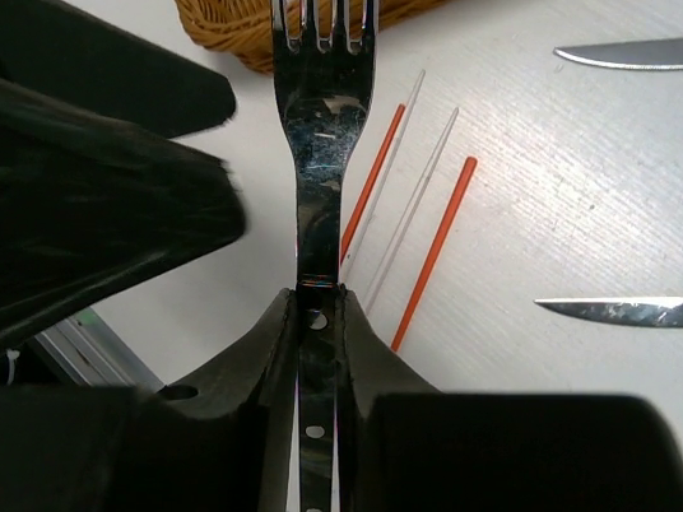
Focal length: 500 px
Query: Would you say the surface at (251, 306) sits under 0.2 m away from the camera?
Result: no
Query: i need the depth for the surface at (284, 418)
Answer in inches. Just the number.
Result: 3.5
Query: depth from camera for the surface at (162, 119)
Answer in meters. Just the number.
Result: 0.153
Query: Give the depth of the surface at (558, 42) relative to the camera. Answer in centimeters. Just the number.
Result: 31.1
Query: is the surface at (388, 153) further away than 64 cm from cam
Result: no
